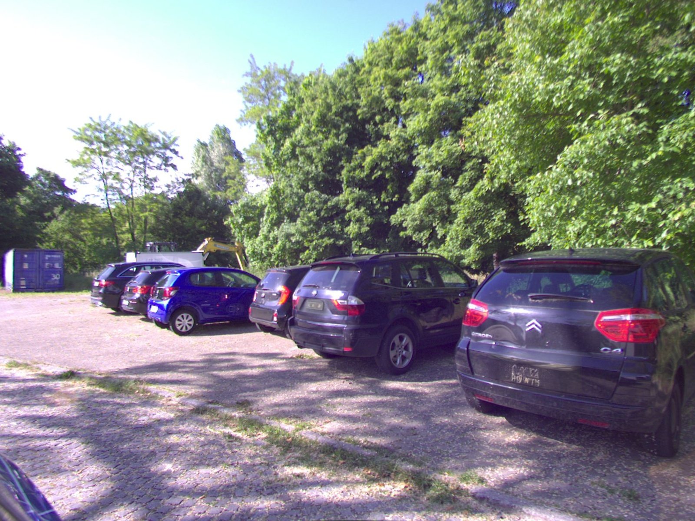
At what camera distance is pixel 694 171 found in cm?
886

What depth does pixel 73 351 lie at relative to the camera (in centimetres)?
834

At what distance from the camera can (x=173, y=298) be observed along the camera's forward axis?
9.41 metres

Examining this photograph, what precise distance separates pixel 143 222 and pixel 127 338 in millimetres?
36031

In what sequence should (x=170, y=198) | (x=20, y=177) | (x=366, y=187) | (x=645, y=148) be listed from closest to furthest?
(x=645, y=148) < (x=366, y=187) < (x=20, y=177) < (x=170, y=198)

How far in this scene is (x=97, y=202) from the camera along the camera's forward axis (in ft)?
140

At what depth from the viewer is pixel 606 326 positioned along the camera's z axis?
3.21 meters

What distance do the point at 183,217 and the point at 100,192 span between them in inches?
321

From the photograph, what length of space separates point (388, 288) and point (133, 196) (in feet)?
157

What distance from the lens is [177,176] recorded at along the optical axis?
44949 mm

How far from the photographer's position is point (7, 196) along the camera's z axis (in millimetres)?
38240

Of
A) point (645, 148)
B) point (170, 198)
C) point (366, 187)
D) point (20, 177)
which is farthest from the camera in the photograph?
point (170, 198)

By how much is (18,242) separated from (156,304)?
38.8 meters

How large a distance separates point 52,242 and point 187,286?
4938 centimetres

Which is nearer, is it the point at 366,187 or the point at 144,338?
the point at 144,338

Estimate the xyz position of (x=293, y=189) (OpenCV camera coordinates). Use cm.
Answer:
(-361, -465, 2922)

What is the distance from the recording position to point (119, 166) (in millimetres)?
46317

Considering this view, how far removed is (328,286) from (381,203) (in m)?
21.7

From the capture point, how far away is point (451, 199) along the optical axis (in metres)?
20.0

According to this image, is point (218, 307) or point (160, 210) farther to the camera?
point (160, 210)

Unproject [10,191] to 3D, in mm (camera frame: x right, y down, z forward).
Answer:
(-29289, -5852, 38199)

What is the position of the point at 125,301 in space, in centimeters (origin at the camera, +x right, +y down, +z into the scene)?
(-583, 106, 1152)
